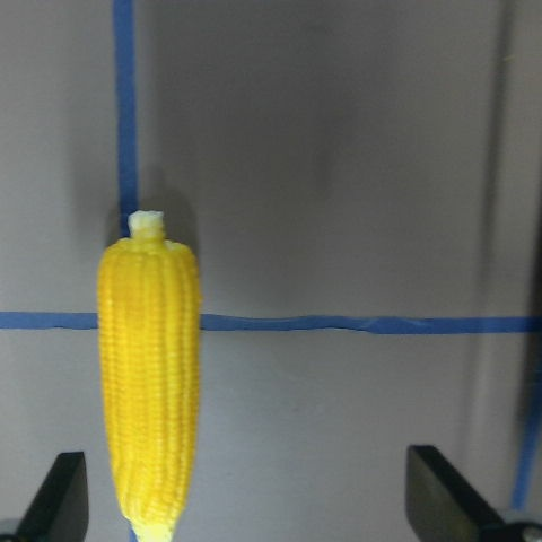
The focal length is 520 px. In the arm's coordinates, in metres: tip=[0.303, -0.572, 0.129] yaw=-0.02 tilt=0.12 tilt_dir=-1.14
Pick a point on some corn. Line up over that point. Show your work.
Corn: at (149, 298)
Going straight down, the gripper lands at: (212, 321)
Offset right in the picture ≈ -0.032 m
Offset up in the picture ≈ 0.027 m
Picture right, in the arm's axes = (cos(yaw), sin(yaw)) = (cos(-0.02), sin(-0.02)) = (1.000, -0.020)
Picture up, in the arm's axes = (-sin(yaw), cos(yaw)) = (0.020, 1.000)
Move = offset right × picture right + offset up × picture up = -0.032 × (1.000, -0.020) + 0.027 × (0.020, 1.000) = (-0.031, 0.028) m
Goal = tip + move = (0.303, -0.572) + (-0.031, 0.028) = (0.272, -0.544) m
Distance to move = √((-0.031)² + 0.028²) = 0.042 m
Lined up already (within 0.02 m)? 0.042 ≥ 0.02, so no
